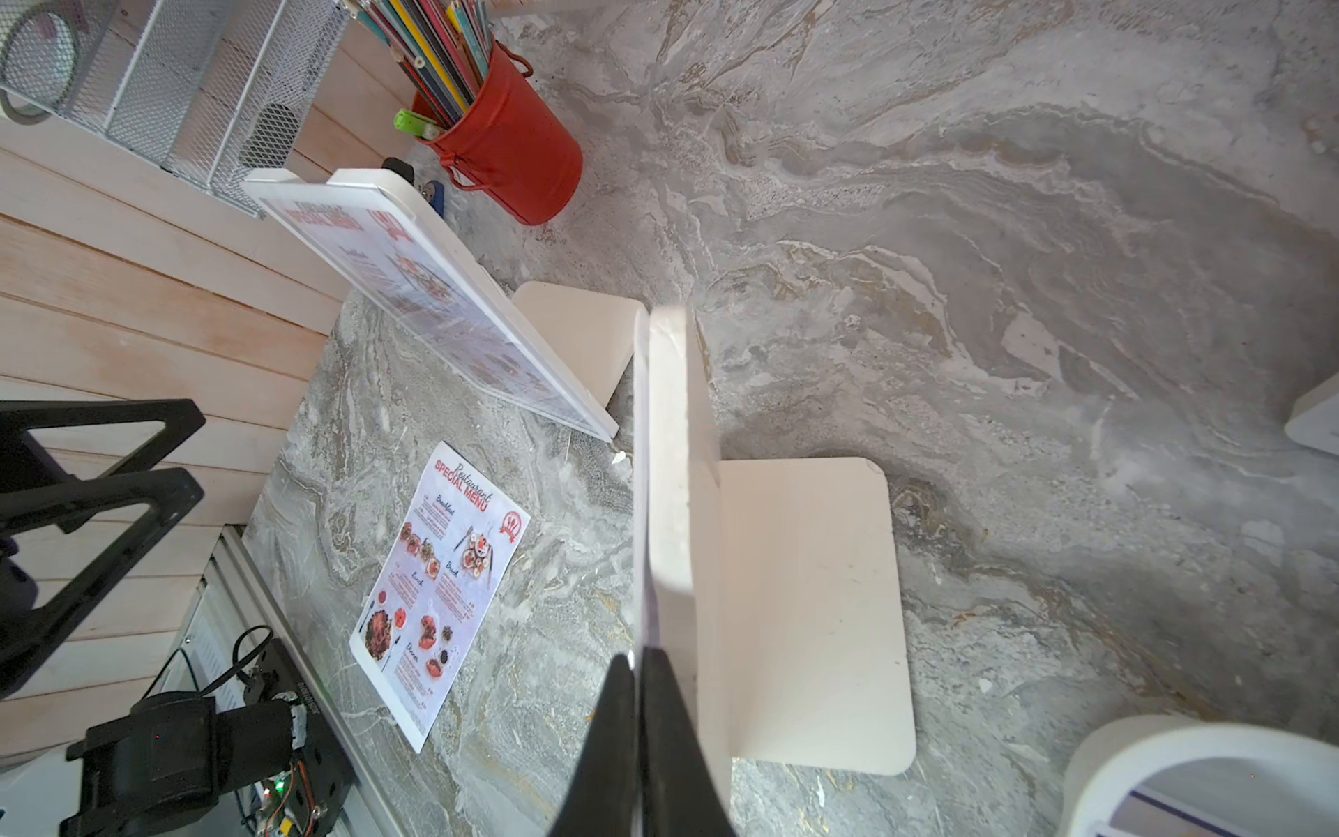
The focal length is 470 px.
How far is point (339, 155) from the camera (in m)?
0.589
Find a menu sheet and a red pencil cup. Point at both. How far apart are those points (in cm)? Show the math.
Menu sheet: at (462, 527), depth ≈ 42.1 cm
Red pencil cup: at (509, 146), depth ≈ 38.4 cm
Offset across the image ≈ 30.5 cm
Depth offset = 42.1 − 38.4 = 3.7 cm
Distance = √(offset across the image² + depth offset²) = √(30.5² + 3.7²) = 30.7 cm
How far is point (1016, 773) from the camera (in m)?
0.215
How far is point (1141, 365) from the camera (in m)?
0.223
